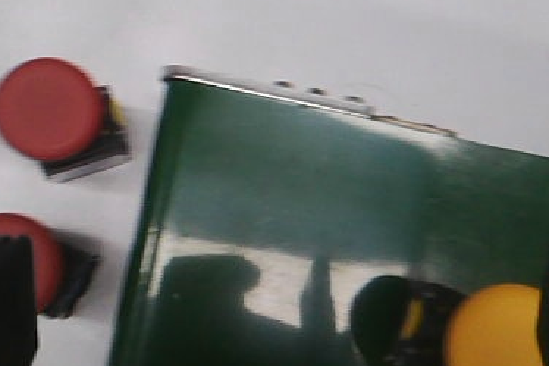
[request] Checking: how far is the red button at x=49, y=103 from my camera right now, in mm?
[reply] 263 mm
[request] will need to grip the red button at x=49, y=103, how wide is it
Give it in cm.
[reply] 4 cm
